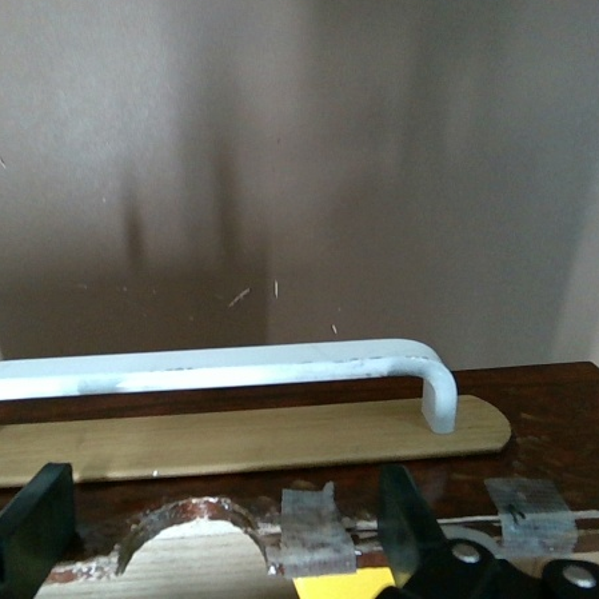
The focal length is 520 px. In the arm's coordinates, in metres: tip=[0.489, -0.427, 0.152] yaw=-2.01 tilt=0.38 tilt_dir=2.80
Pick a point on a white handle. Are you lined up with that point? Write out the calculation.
White handle: pixel (383, 358)
Spot straight below the gripper: (226, 480)
Error right in the picture ≈ 0.050 m
Error up in the picture ≈ 0.037 m
Picture right, in the arm's axes = (cos(yaw), sin(yaw)) = (cos(-2.01), sin(-2.01)) = (-0.425, -0.905)
Picture up, in the arm's axes = (-sin(yaw), cos(yaw)) = (0.905, -0.425)
Move = error right * picture right + error up * picture up = 0.050 * (-0.425, -0.905) + 0.037 * (0.905, -0.425) = (0.012, -0.061) m
New position = tip + move = (0.489, -0.427) + (0.012, -0.061) = (0.501, -0.488) m
Length of the move = sqrt(0.012^2 + (-0.061)^2) = 0.062 m
Lined up (within 0.02 m)? 0.062 >= 0.02, so no
